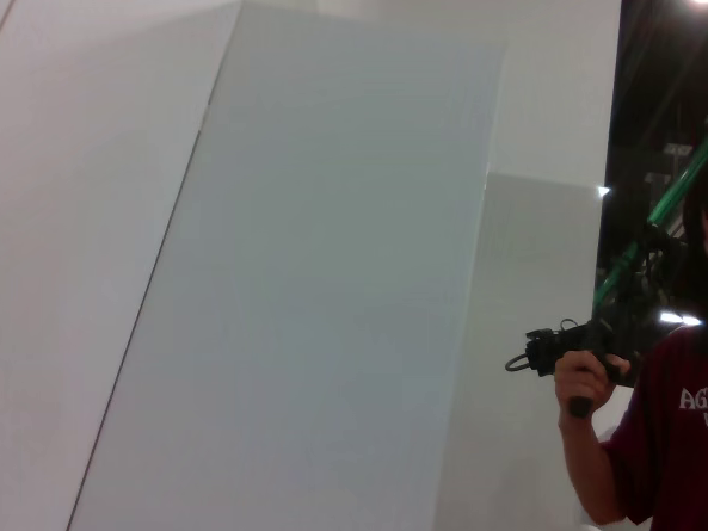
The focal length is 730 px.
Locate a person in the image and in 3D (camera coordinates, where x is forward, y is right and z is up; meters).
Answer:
(687, 425), at (1.023, 0.463, -0.223)

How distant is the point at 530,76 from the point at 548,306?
0.738m

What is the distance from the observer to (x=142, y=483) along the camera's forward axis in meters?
0.813

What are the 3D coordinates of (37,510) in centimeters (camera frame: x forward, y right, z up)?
(72.3, -31.0, -24.1)

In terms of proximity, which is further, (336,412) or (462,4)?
(462,4)

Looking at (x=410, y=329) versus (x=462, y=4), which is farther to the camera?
(x=462, y=4)

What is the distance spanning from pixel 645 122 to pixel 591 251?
9.450 feet

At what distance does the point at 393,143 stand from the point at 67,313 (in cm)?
47.8

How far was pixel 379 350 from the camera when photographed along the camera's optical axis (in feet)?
2.877

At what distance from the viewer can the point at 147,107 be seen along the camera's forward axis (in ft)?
2.724

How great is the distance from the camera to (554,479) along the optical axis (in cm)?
168.4

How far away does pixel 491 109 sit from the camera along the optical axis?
1.012 m

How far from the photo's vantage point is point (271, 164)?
0.972 m

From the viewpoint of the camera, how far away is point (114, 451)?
0.825 m

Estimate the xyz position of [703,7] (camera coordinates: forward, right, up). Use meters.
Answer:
(3.624, 1.732, 1.280)

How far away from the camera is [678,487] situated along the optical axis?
1012 millimetres

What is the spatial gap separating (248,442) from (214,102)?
469 mm

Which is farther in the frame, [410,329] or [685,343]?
[685,343]
